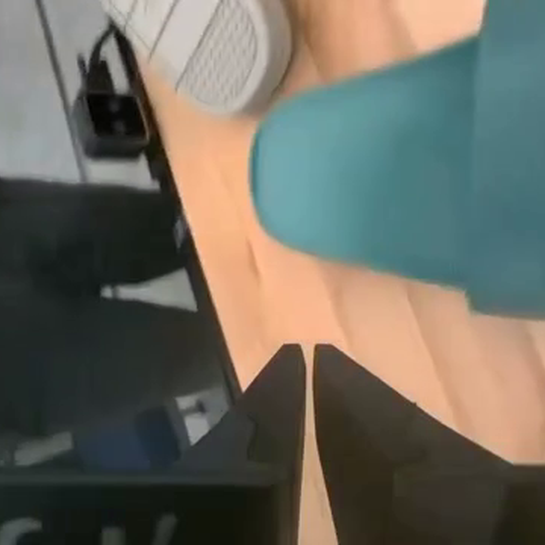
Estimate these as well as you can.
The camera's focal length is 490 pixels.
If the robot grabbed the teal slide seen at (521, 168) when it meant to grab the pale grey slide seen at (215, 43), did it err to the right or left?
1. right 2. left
1

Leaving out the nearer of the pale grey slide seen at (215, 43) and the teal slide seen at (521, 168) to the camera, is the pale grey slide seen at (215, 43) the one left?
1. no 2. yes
2

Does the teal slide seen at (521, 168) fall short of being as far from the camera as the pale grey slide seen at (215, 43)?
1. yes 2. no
1

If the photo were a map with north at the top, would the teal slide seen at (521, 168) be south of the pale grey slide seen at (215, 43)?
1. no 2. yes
2

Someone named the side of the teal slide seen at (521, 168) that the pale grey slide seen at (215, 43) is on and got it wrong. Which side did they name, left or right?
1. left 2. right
2

